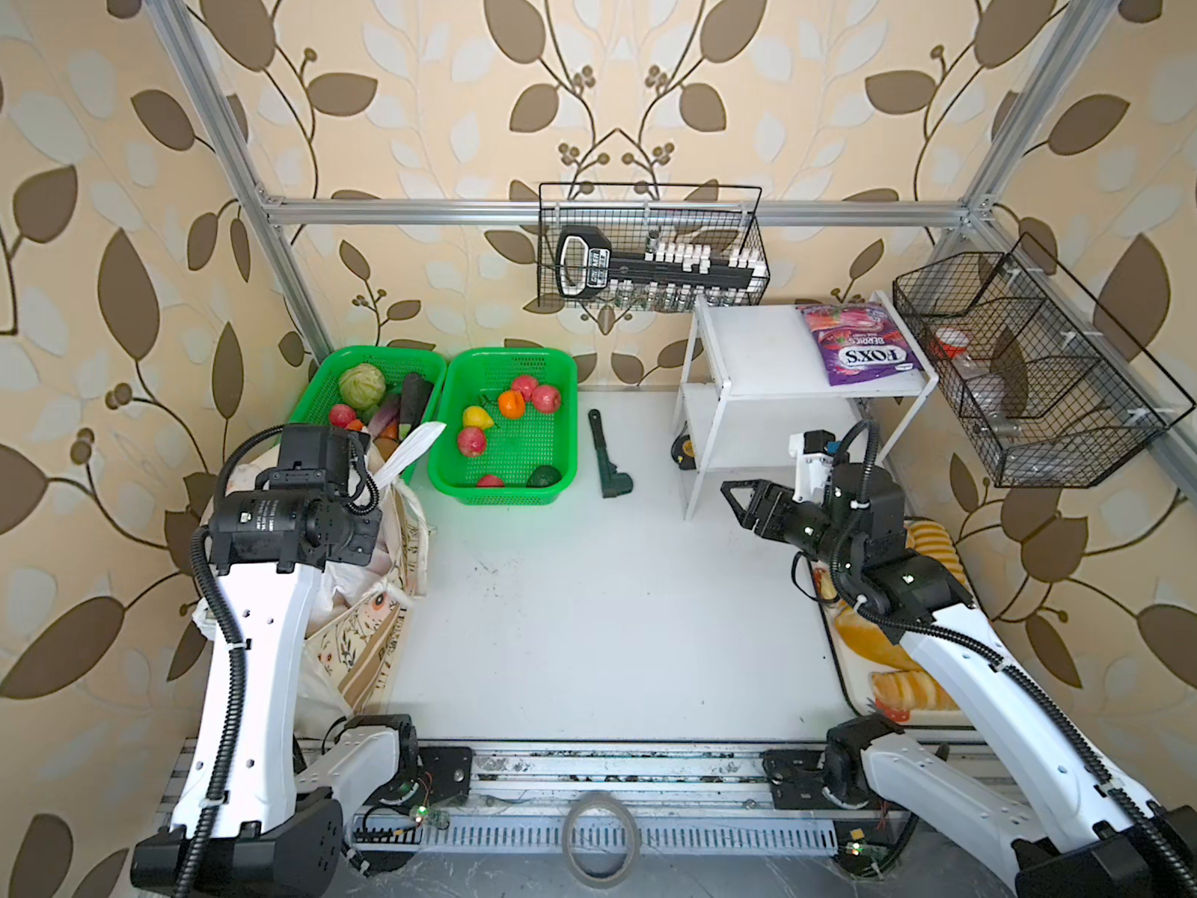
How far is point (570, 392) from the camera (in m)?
1.10
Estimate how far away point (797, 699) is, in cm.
80.8
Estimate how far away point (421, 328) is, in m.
1.14
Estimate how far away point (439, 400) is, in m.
1.09
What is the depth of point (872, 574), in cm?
55.6
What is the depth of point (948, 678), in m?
0.49
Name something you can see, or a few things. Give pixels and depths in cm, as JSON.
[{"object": "yellow lemon", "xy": [474, 417], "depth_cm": 111.0}, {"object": "orange fruit", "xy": [512, 405], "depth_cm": 113.6}, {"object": "purple Fox's candy bag", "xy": [856, 343], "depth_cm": 78.8}, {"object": "right green fruit basket", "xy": [505, 420], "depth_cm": 116.3}, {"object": "green cabbage", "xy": [362, 385], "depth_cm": 111.9}, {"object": "black yellow tape measure", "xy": [681, 451], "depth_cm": 108.0}]
